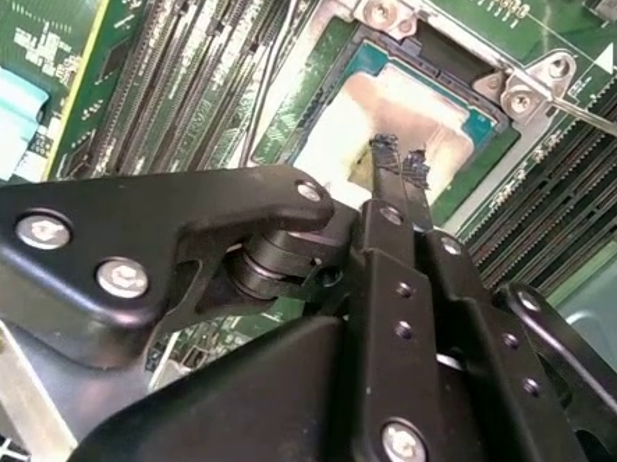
What distance separates the point at (198,81) from the camera? [cm] Number only.

15.9

i need the depth for the point at (564,181)
[cm] Number only.

16.7

I need the depth offset of the point at (506,116) relative to the point at (184,401), please. [cm] Number only.

9.0

At what distance from the camera does the point at (531,176) appear? [cm] Number only.

16.8

Depth of the point at (457,402) from the viewer? [cm] Number only.

8.4

